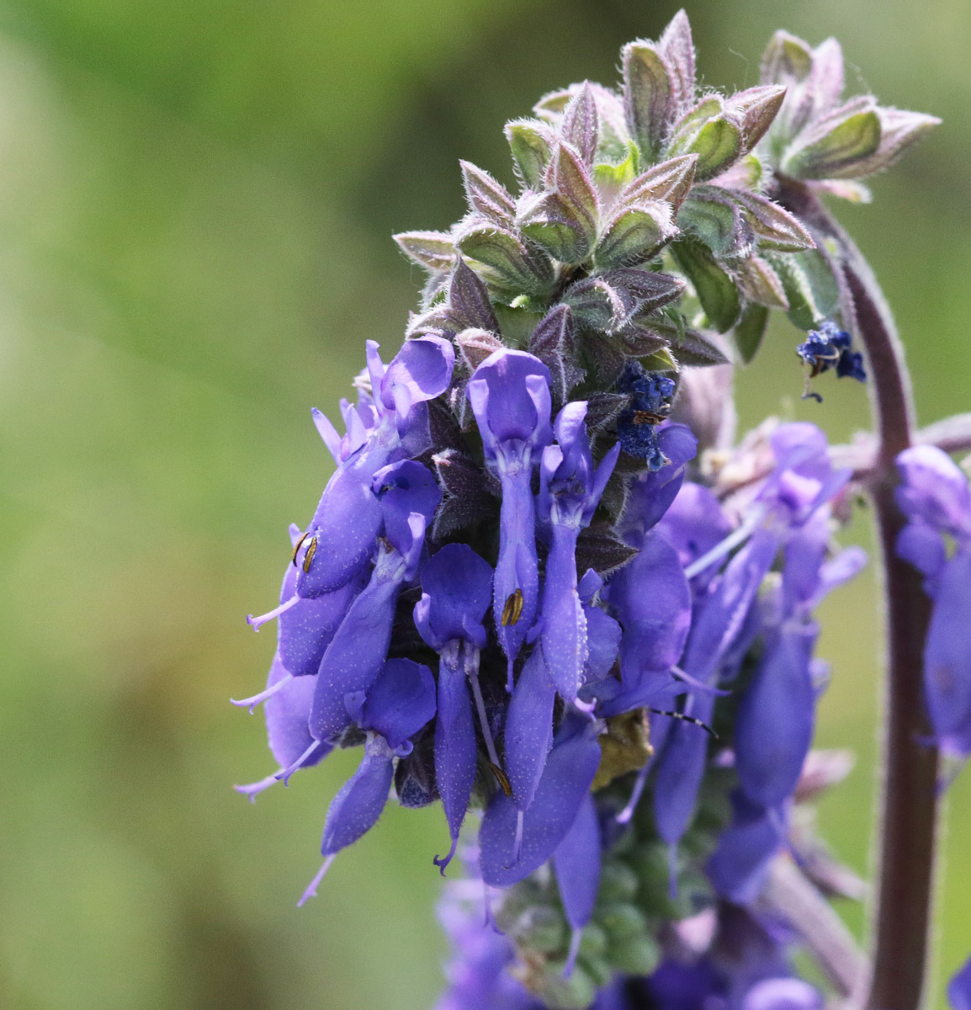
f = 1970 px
Q: Please determine how far apart the green leaf @ <646, 95> and point <694, 404> are.
A: 28 mm
Q: Measure the straight-line distance from the protruding stamen @ <480, 702> to the purple flower @ <514, 460>.
A: 15 mm
Q: what is distance of the purple flower @ <514, 460> to the camera
A: 120 mm
Q: In this image, which is closer: point <405, 532> or point <694, 404>?
A: Point <405, 532>
